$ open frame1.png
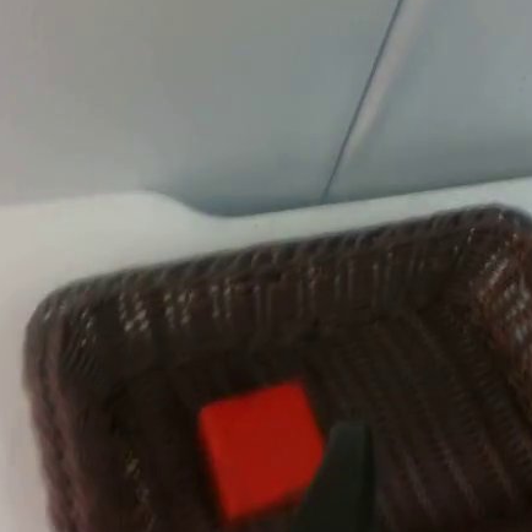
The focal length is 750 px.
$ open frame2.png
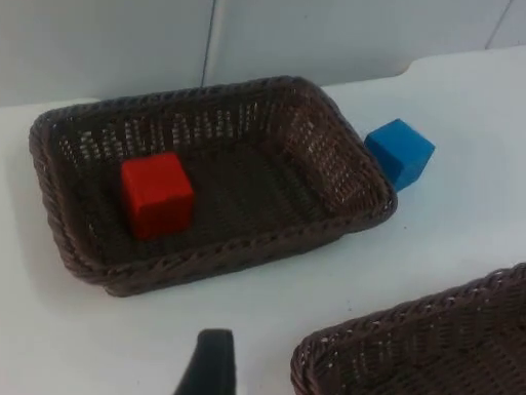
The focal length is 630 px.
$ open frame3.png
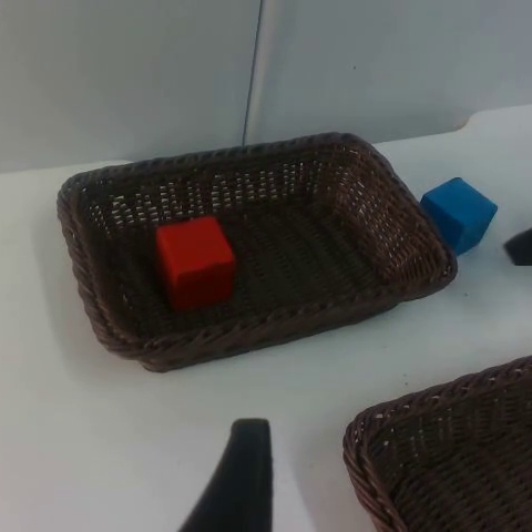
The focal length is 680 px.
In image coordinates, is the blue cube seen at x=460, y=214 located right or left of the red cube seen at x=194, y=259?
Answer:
right
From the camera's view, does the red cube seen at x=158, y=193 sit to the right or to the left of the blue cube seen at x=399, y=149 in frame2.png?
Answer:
left
